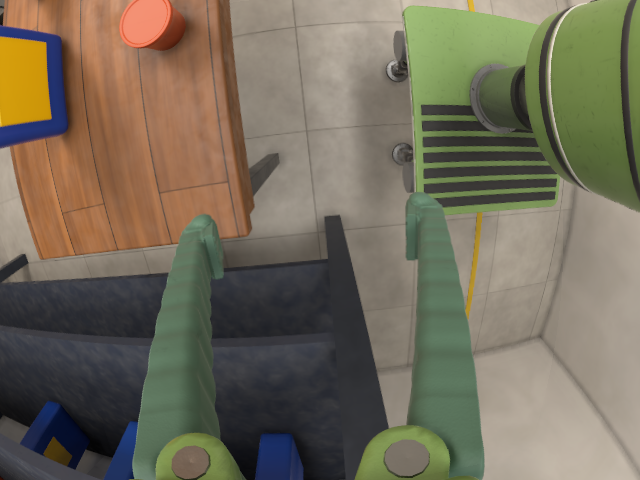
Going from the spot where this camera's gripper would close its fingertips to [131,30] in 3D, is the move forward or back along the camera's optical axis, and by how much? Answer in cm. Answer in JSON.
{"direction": "forward", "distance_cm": 10.2}

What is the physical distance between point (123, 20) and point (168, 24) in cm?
8.8

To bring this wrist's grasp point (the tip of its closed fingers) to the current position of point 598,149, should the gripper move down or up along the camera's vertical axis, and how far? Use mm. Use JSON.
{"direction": "up", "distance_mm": 106}

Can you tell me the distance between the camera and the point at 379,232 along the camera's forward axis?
4.555 feet

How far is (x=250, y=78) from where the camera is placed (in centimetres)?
112.5

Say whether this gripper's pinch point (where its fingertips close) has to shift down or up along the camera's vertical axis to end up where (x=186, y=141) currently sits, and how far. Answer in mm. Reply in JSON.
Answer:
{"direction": "up", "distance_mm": 160}

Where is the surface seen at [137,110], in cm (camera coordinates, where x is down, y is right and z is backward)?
(-23.3, -32.8, -45.6)

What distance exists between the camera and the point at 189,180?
0.509 meters

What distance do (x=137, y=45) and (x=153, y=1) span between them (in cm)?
7.5

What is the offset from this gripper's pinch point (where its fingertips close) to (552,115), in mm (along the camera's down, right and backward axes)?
(-170, 343, -101)

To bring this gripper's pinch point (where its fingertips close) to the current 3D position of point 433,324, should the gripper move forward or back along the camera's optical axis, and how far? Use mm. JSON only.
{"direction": "back", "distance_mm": 140}

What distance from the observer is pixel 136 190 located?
0.512 meters

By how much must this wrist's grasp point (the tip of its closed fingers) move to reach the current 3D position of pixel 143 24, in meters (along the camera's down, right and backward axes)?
(-0.315, -0.260, -0.101)

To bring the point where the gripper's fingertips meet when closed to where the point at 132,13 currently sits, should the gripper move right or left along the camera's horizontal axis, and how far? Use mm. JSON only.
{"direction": "left", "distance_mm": 282}

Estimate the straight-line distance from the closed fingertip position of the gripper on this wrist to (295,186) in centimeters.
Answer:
109.7

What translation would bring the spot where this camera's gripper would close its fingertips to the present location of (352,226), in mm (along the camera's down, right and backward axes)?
(-50, 151, -1142)

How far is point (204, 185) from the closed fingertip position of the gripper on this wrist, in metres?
0.353

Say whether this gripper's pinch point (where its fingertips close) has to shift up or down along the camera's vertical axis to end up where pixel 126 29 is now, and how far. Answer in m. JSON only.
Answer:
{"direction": "up", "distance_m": 0.315}

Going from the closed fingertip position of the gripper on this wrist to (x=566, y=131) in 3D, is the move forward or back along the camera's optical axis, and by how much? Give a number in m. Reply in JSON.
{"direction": "forward", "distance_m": 0.087}

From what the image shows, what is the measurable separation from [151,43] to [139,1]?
84 millimetres
